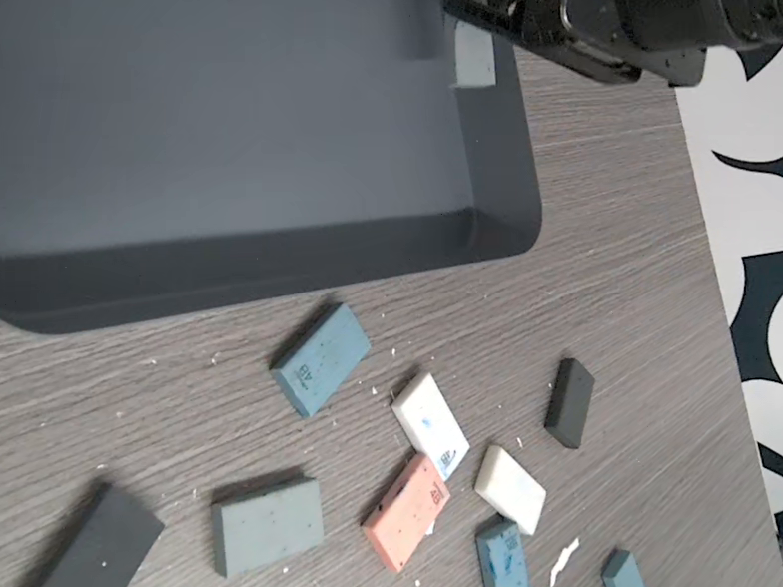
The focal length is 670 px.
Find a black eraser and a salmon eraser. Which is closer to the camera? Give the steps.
Black eraser: at (567, 413), depth ~ 40.5 cm
Salmon eraser: at (400, 521), depth ~ 30.8 cm
Compare the depths: 30.8 < 40.5
Closer: salmon eraser
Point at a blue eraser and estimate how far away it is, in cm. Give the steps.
Location: (328, 354)
Opposite edges: (285, 396), (361, 328)
Span in pixels = sqrt((361 - 285)**2 + (396 - 328)**2) = 102 px
Physical span ~ 4.7 cm
Distance from the camera = focal length * physical span / span in pixels = 670 * 4.7 / 102 = 30.9 cm
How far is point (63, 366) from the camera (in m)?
0.232
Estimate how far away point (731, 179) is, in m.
0.624
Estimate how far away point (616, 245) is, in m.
0.490
